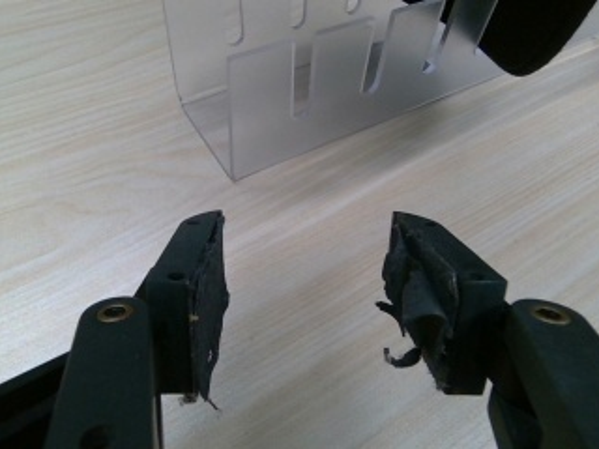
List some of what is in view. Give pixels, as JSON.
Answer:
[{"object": "rack", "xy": [298, 92]}]

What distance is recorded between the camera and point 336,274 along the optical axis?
6.87 inches

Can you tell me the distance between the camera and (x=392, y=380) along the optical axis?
15.2 centimetres

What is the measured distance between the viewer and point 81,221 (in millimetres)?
175

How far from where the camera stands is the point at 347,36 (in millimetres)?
161

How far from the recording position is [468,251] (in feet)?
0.284

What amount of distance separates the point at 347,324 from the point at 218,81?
0.148 metres

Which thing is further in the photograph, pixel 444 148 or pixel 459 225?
pixel 444 148

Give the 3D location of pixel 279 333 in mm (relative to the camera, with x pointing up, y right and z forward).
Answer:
(-42, -8, 157)

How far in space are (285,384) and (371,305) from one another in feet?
0.156

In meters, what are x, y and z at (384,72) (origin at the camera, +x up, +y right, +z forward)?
(0.072, 0.040, 0.193)

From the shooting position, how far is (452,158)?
222 mm

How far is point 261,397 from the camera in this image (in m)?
0.143

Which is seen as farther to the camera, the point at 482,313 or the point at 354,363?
the point at 354,363

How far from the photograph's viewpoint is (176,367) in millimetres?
76

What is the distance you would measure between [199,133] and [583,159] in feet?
0.688

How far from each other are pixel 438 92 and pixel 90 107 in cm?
19.6

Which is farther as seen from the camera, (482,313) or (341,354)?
(341,354)
